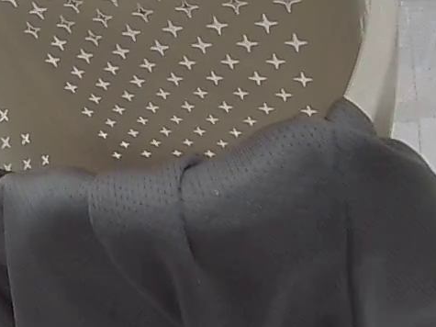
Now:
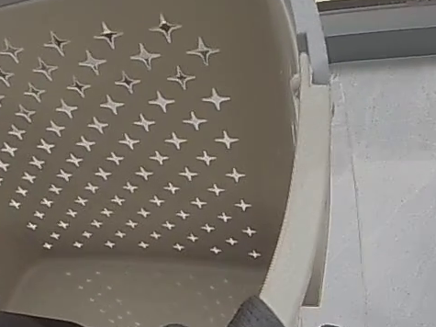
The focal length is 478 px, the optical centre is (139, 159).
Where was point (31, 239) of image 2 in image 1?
[102, 147]
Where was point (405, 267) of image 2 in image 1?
out of view
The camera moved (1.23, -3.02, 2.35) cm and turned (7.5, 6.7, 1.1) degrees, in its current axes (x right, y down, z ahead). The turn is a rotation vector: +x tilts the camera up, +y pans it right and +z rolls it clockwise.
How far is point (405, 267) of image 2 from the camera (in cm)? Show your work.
In image 1: out of view, so can't triangulate
Estimated depth ≈ 44.3 cm
